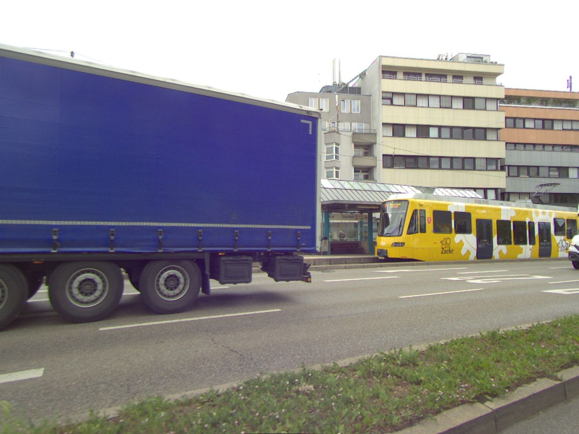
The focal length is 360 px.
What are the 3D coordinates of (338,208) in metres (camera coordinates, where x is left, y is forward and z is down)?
(-1.08, 7.89, -0.18)

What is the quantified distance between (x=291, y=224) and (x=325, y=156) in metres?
1.64

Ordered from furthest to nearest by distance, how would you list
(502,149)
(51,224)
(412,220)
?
(502,149)
(412,220)
(51,224)

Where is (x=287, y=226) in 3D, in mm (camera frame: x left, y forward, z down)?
(52, 7271, 187)

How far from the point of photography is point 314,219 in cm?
760

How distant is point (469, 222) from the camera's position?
810 inches

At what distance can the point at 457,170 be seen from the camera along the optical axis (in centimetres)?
4665

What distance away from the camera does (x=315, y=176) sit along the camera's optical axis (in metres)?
7.63

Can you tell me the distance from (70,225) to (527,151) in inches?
2461

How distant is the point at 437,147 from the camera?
4611 centimetres

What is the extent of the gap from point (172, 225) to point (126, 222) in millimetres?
741

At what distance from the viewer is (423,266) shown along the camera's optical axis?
15.2 metres

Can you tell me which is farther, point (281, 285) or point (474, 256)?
point (474, 256)

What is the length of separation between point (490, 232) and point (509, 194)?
38.2 meters

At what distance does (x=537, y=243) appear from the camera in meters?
24.0

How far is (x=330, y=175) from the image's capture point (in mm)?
7805

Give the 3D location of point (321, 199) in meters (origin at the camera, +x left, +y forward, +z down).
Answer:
(-0.70, 7.70, -0.36)

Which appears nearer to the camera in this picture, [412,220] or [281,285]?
[281,285]

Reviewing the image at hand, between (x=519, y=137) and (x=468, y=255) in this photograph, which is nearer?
(x=468, y=255)

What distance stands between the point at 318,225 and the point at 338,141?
1854 mm

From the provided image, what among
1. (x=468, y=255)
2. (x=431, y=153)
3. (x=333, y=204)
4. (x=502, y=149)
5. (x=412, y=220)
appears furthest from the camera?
(x=502, y=149)

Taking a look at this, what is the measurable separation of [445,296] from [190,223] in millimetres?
5689

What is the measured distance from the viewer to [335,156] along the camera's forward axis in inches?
310
